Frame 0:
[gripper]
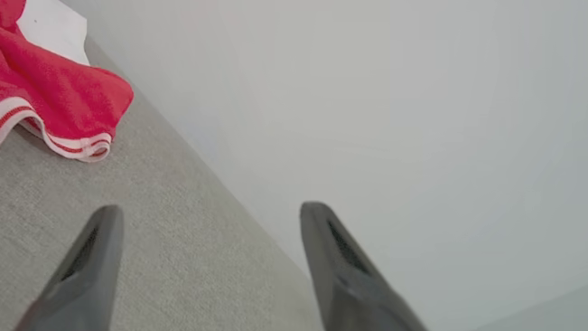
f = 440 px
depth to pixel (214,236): 14.7 inches.
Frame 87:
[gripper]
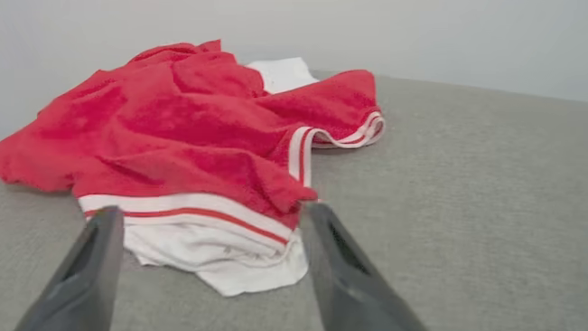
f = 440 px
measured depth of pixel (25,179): 11.0 inches.
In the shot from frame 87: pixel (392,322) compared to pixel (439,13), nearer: Pixel (392,322).
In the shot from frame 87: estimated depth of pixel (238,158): 9.7 inches.
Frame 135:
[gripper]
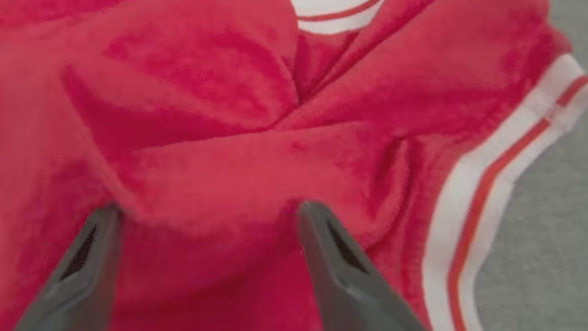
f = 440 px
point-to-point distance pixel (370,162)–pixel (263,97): 1.8 inches.
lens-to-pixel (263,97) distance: 6.1 inches.
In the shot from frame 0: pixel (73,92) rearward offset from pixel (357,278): 6.8 inches.
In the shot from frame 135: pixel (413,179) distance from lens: 6.7 inches.
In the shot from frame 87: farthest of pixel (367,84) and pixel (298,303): Pixel (367,84).
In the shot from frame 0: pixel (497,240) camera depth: 28.9 inches.
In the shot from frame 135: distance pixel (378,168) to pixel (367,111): 0.8 inches.
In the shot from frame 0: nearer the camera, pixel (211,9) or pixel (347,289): Pixel (347,289).
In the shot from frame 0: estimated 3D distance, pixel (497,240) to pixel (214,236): 20.5 inches.
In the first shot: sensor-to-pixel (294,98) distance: 22.1 inches.
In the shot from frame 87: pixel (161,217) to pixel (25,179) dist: 4.5 inches.
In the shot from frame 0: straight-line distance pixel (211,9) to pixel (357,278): 18.3 inches.
